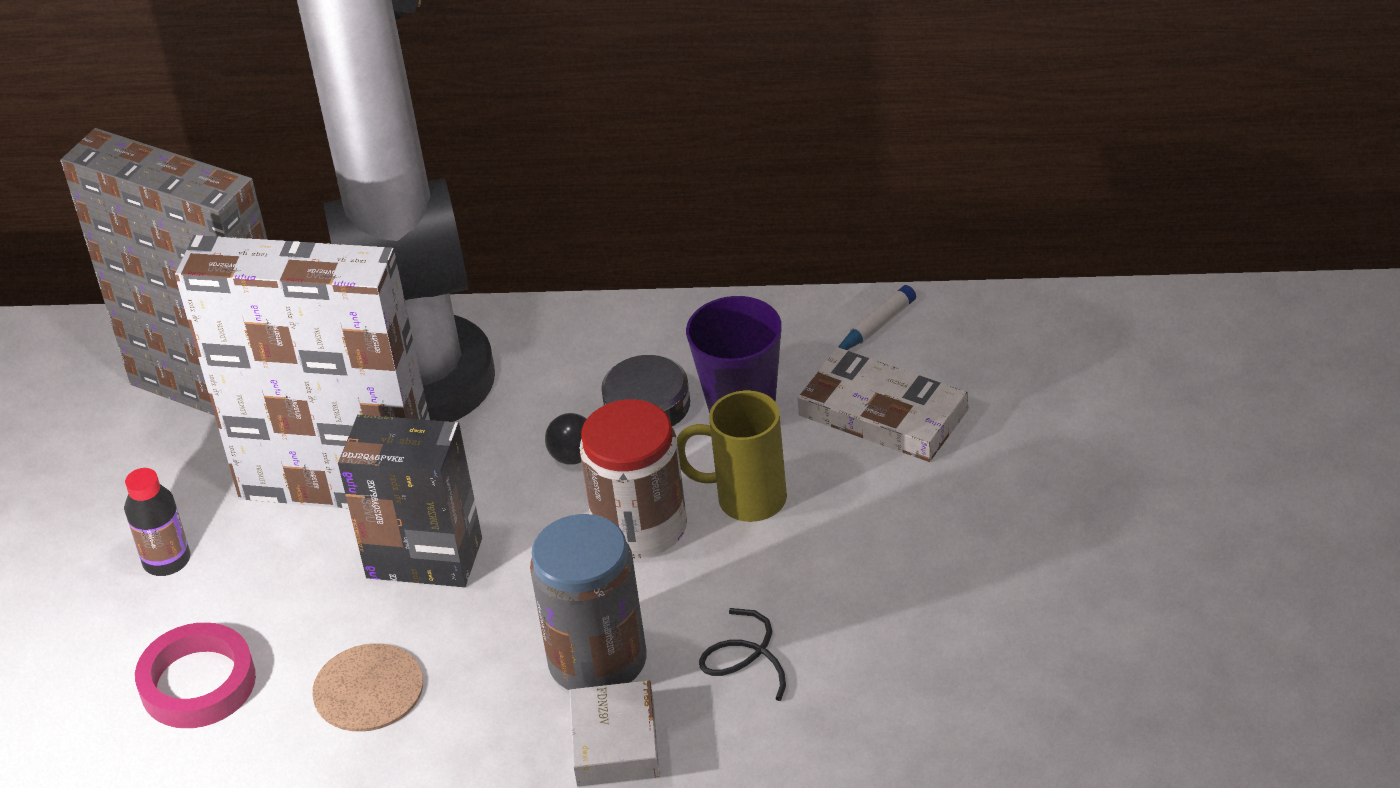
(1) Tell me: the spot at x=107, y=105 or the bottle seen at x=155, y=524, which is nearer the camera?
Solution: bottle seen at x=155, y=524
(2) Depth of the mug seen at x=743, y=455 from the viewer? Measure in m.
Solution: 2.58
(3) How much more depth does the spot at x=748, y=277 have than the ball seen at x=565, y=438? Measure in m.
Solution: 0.53
(4) Measure how far the marker seen at x=879, y=317 and the mug seen at x=743, y=455 are from each other. Measure in m.
Solution: 0.30
(5) By what amount is the spot at x=271, y=232 deeper than the spot at x=913, y=512? Measure in m.
Solution: 0.58
(6) Determine the distance from the bottle seen at x=155, y=524 to the ball seen at x=565, y=438. Measure in m.
Solution: 0.39
